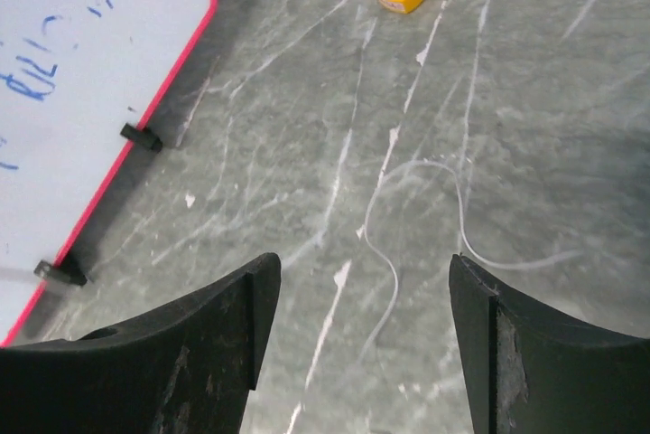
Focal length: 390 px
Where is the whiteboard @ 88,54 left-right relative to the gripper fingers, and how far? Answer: Close to 25.2 cm to the left.
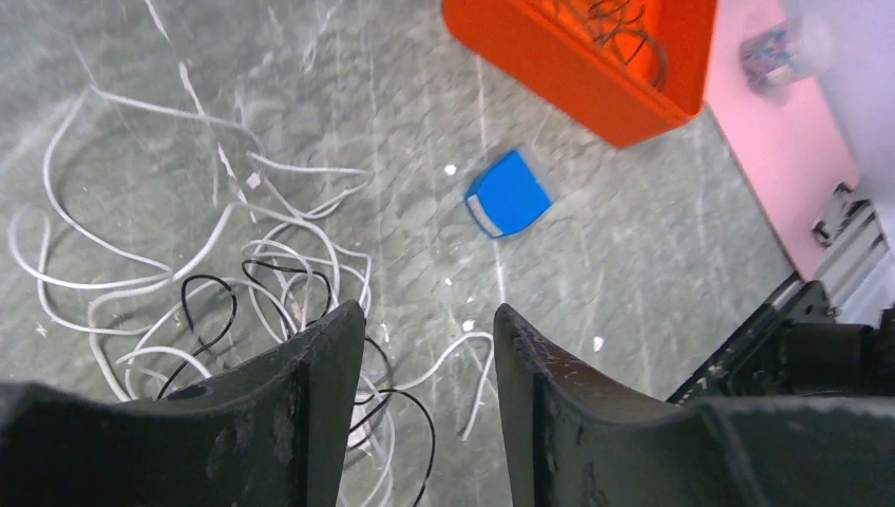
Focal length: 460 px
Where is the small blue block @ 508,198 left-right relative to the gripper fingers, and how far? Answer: Close to 4.2 cm to the right.
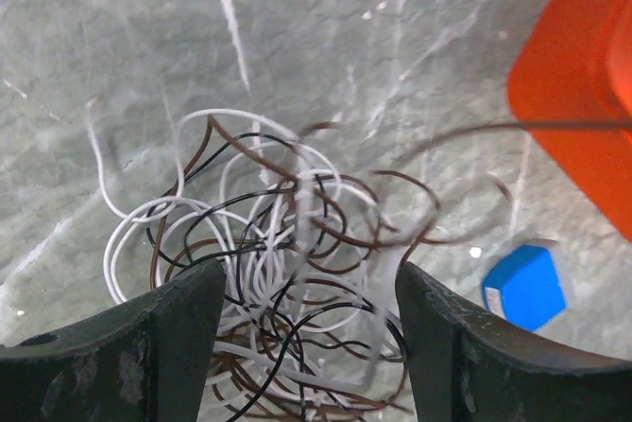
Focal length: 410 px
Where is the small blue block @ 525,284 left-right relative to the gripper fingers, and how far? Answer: Close to 12.1 cm to the right.
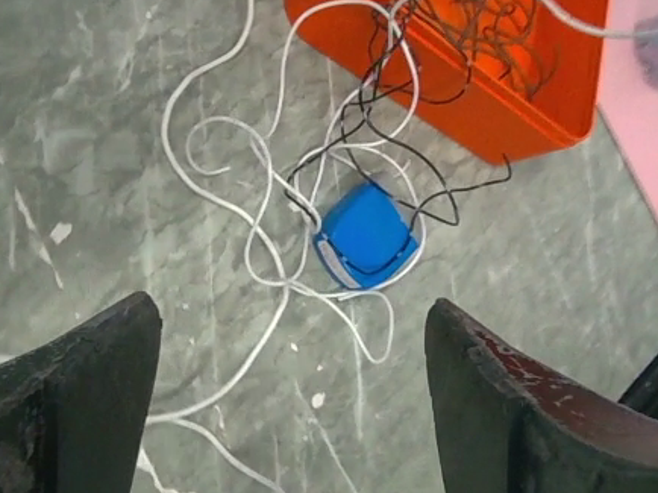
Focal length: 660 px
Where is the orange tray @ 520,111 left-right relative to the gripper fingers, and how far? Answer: Close to 11.3 cm to the right.
